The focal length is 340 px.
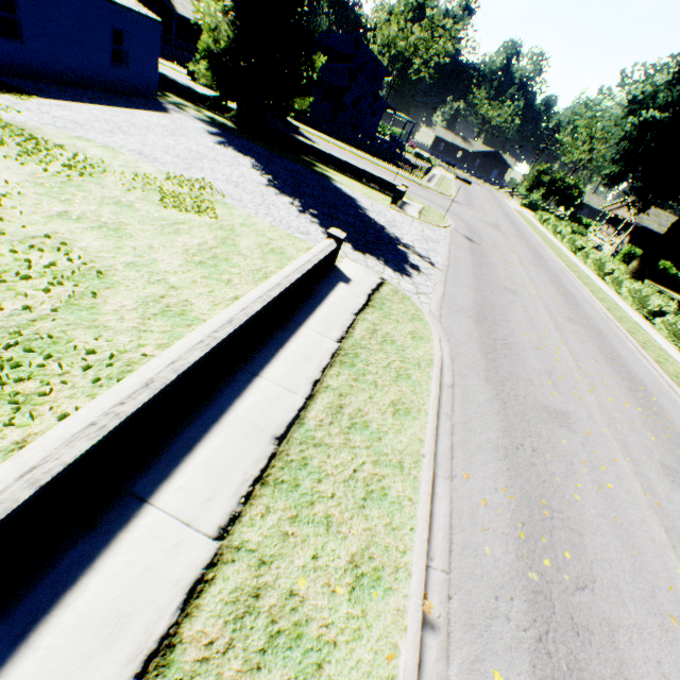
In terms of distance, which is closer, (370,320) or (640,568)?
(640,568)

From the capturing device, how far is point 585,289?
20172mm

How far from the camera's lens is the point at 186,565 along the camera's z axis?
3.05m

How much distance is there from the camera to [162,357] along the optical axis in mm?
3867

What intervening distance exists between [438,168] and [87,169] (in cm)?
6062

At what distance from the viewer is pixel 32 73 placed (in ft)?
45.3

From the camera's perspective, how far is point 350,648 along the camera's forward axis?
9.84ft

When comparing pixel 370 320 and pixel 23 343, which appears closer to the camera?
pixel 23 343

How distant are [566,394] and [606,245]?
46.0 metres

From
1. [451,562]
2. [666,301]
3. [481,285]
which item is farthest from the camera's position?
[666,301]

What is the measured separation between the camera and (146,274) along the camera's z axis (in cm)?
631

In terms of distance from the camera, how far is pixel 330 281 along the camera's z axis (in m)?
8.66

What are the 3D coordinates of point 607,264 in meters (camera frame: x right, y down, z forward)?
(20.29, -5.77, 25.81)

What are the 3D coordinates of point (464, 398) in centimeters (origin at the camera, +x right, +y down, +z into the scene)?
(253, 119, 689)

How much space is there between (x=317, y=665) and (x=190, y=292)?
5.68 metres

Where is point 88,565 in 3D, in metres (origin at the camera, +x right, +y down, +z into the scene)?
(-2.08, 1.87, 2.82)

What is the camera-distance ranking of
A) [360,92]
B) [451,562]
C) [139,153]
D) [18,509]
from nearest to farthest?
[18,509]
[451,562]
[139,153]
[360,92]

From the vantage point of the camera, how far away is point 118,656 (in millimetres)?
2490

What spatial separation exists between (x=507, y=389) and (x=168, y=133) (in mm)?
16371

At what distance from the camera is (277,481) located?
3.97m

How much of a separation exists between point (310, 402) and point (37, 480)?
3.17 metres

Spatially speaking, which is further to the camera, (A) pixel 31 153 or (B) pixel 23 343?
(A) pixel 31 153

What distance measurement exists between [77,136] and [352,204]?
10459 millimetres
